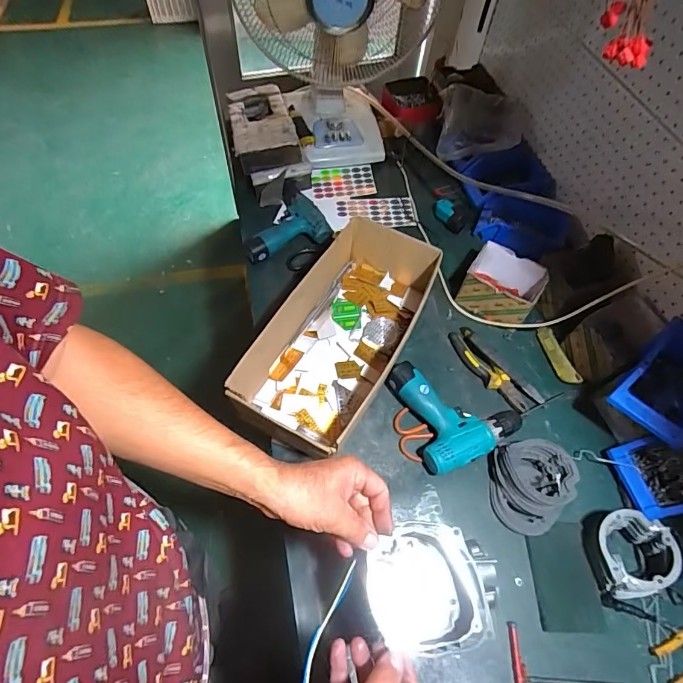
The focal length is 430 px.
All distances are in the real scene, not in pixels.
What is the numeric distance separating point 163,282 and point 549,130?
1496 millimetres

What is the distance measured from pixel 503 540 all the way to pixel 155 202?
1.879 meters

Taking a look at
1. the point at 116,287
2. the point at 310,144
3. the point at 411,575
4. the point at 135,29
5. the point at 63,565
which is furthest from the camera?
the point at 135,29

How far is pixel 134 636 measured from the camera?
294 millimetres

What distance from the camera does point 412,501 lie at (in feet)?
2.298

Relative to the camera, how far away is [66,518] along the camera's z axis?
240 millimetres

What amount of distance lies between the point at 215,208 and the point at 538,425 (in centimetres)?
165.2

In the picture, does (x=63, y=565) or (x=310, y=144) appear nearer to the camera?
(x=63, y=565)

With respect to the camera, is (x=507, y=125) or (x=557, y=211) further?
(x=507, y=125)

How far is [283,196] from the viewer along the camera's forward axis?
3.338 feet

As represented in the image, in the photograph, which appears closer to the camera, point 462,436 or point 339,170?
point 462,436

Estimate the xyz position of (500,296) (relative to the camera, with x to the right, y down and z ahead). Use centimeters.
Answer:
(30.4, -8.6, 82.2)

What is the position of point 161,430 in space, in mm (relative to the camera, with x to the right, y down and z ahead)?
(-162, 80, 384)

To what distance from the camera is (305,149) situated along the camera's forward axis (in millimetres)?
1067

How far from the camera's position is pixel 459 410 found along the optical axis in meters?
0.753

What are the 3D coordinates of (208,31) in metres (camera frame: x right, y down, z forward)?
(-0.463, -1.082, 1.473)

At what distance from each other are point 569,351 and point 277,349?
1.833 ft

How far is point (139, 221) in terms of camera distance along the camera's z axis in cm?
189.1

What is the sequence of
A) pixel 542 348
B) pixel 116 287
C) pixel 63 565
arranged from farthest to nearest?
pixel 116 287, pixel 542 348, pixel 63 565

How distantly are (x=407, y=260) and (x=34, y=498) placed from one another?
733mm

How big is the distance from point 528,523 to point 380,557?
0.307 m

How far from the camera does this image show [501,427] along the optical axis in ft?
2.368

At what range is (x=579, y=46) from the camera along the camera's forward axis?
86.9 centimetres
